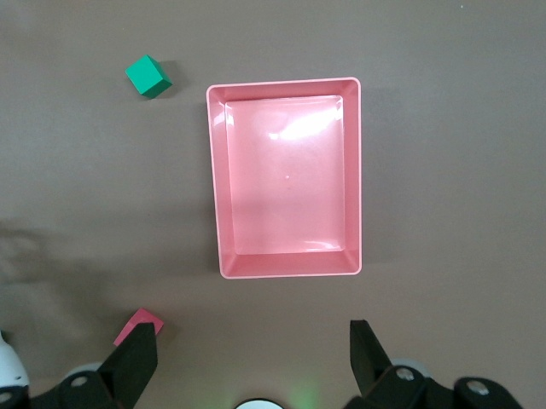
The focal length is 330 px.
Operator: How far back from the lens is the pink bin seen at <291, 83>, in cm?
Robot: 52.0
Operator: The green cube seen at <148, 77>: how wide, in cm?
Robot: 5.8
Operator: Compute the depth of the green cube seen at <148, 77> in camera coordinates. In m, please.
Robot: 0.563
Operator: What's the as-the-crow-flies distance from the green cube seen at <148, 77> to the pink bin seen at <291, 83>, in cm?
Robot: 24.9
